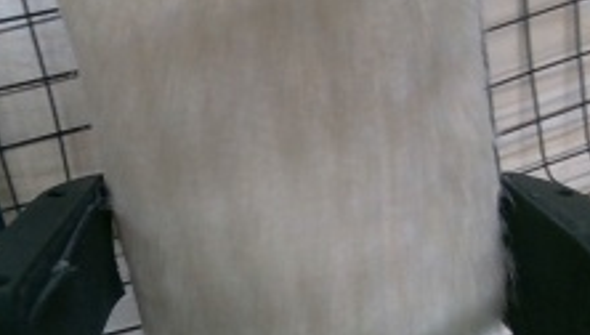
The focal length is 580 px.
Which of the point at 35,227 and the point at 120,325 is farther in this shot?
the point at 120,325

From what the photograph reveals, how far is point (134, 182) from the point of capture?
7.5 cm

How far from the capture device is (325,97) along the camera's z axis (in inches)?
2.57

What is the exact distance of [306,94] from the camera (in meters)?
0.065

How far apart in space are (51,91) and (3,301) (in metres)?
0.073

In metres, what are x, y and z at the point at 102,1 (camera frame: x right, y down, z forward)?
(-0.023, -0.020, 0.067)

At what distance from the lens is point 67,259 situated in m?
0.076

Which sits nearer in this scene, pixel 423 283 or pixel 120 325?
pixel 423 283

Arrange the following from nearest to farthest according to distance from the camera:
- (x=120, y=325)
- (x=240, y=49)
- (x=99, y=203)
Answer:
(x=240, y=49) → (x=99, y=203) → (x=120, y=325)

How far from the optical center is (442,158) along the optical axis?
0.235 ft

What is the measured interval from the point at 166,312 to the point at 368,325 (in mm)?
28

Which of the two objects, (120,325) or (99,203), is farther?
(120,325)

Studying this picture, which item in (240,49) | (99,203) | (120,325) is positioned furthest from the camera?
(120,325)

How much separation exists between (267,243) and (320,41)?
0.082ft

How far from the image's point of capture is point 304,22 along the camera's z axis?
2.46 inches

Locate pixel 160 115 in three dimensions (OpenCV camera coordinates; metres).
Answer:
(-0.016, -0.006, 0.069)

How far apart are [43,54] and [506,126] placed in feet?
0.387

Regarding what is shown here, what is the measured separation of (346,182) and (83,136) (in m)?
0.081

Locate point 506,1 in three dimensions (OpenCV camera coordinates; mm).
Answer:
(53, -42, 150)

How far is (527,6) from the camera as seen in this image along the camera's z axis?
0.152m

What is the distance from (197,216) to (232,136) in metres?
0.012

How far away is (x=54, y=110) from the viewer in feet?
0.410

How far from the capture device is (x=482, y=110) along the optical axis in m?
0.077
